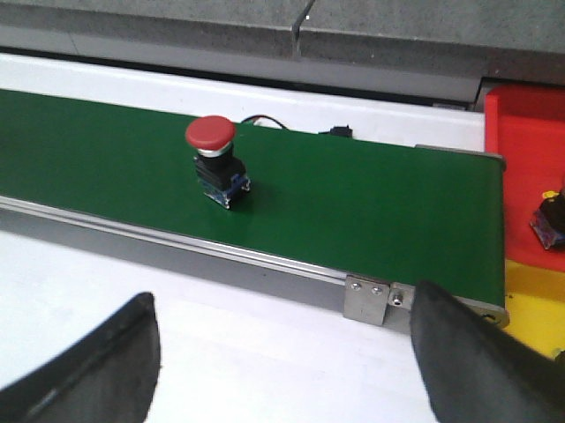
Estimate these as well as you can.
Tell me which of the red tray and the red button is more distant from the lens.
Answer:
The red tray.
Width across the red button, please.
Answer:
3.6 cm.
